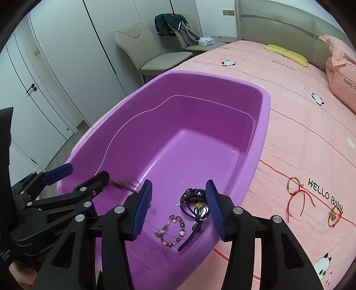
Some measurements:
Operator: Distance of the purple plastic tub @ (265, 116) from camera < 10 centimeters? Return a boolean.
Robot: false
Operator: Estimate how far from the lens the black watch @ (193, 195) is. [cm] Digits only.
Robot: 24.8
Operator: What distance is there between the purple plastic tub @ (265, 116) and the black watch @ (193, 195)? [cm] Digits only.
Robot: 18.3
Operator: How far is pixel (226, 201) from me, looking through this camera? [cm] Digits only.
Robot: 8.8
Operator: Determine whether pixel (177, 101) is positioned farther from the camera than pixel (186, 74). Return a boolean.
Robot: true
Operator: quick q: pixel (264, 77) farther from cam than pixel (128, 88)? Return a boolean.
Robot: false
Operator: Say the depth of pixel (206, 246). [cm] Digits only.
Robot: 9.0
